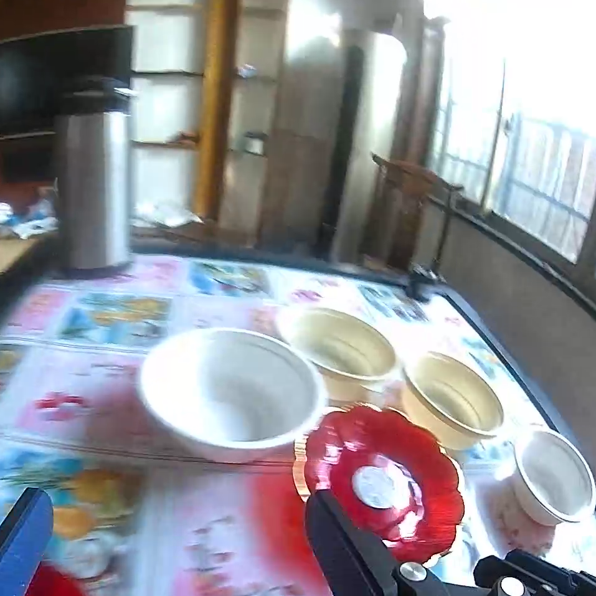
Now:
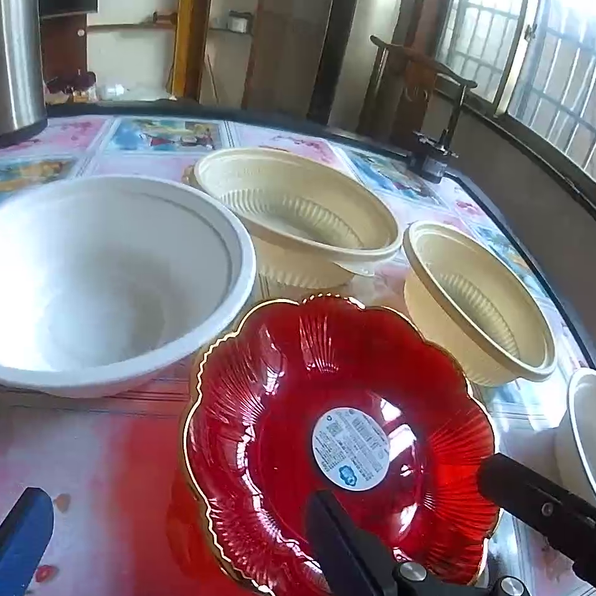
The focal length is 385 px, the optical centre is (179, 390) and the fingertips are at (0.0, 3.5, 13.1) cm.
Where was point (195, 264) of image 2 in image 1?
[286, 390]
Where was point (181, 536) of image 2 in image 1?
[295, 534]
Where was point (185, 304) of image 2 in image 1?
[279, 412]
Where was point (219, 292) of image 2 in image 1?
[304, 406]
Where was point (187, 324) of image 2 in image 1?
[284, 422]
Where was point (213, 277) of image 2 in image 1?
[299, 397]
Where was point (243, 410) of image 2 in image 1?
[320, 468]
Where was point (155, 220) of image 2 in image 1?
[258, 361]
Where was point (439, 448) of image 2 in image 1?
[428, 487]
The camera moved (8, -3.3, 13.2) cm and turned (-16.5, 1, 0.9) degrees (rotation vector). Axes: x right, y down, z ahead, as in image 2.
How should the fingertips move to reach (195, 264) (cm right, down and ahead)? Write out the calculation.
Match in image 1: (286, 390)
Lens distortion: small
With the camera's turn undone = (286, 390) rotated by (16.5, -1, -0.9) degrees = (282, 274)
Parallax in x = 282 - 195 = 87 px
Pixels from centre = 282 - 179 = 103 px
Depth = (focal length * move right - pixels from centre * move ahead) / parallax = (385 * 8 - 103 * 13.2) / 87 = (3080 - 1359.6) / 87 = 1720.4 / 87 = 19.8 cm
Right of the camera: about 0.9 cm
Down from the camera: about -6.7 cm
From the fingertips = (right, down, depth) - fingertips = (0.9, -6.7, 19.8) - (0.0, 3.5, 13.1) = (0.9, -10.2, 6.7) cm
Is that point where the fingertips would close? no
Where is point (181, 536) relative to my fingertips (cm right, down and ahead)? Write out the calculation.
Match in image 1: (295, 534)
Lens distortion: too large to triangulate
Depth by eye: about 14.7 cm
Right of the camera: about 0.1 cm
Down from the camera: about 5.9 cm
From the fingertips = (right, down, depth) - fingertips = (0.1, 5.9, 14.7) - (0.0, 3.5, 13.1) = (0.1, 2.4, 1.6) cm
Is that point where the fingertips would close? no
